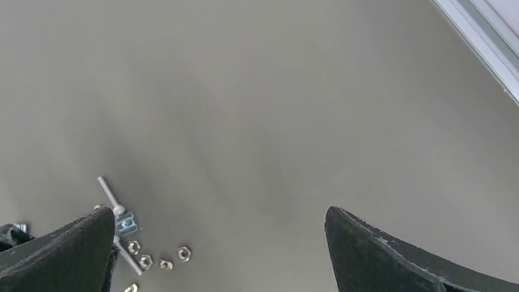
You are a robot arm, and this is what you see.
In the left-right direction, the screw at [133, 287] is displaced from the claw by 9.1 cm left.
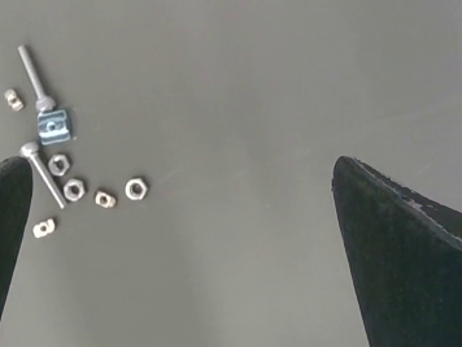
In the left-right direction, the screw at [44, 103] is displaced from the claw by 9.3 cm left.
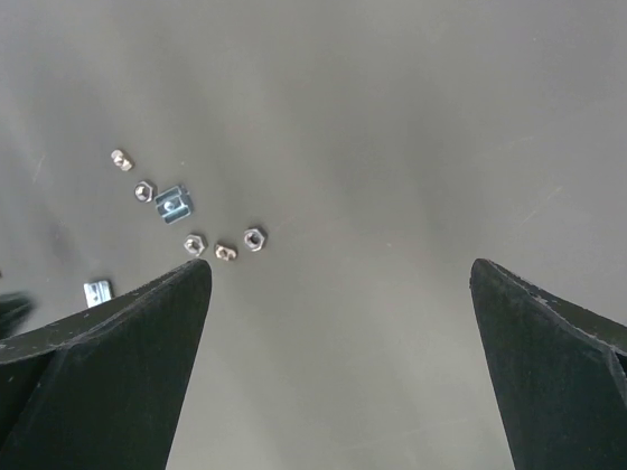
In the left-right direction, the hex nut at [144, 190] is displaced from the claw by 12.9 cm left.
